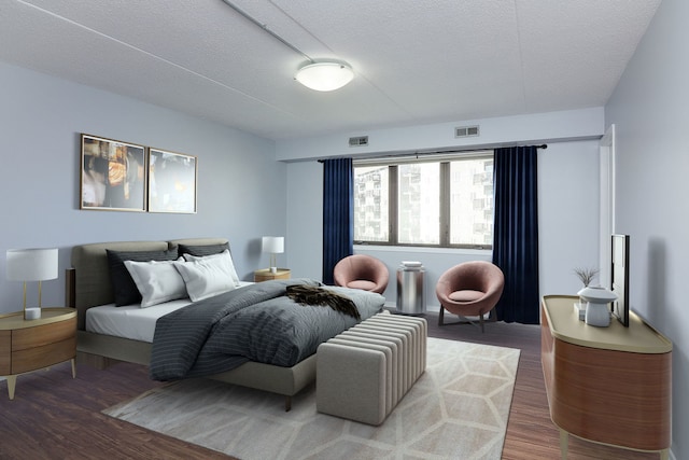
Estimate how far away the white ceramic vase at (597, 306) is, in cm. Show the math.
Opposite edges: (596, 286), (596, 327)
Physical span ~ 24.8 cm
Span in the image = 327 - 286 = 41 px
Focal length ~ 400 px
Depth = focal length * physical span / span in the image = 400 * 24.8 / 41 = 242.0 cm
